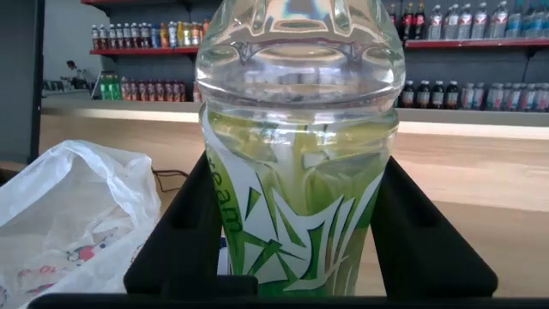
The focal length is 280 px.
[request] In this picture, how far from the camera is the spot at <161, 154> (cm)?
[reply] Somewhere near 67.5 centimeters.
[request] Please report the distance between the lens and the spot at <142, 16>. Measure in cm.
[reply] 216.3 centimeters.
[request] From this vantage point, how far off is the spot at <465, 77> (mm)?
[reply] It's roughly 1794 millimeters from the lens.
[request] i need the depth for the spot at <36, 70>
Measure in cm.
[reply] Maybe 46.5 centimeters.
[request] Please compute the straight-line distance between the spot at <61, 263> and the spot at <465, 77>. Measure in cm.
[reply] Approximately 217.7 centimeters.
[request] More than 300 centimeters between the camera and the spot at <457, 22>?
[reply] No
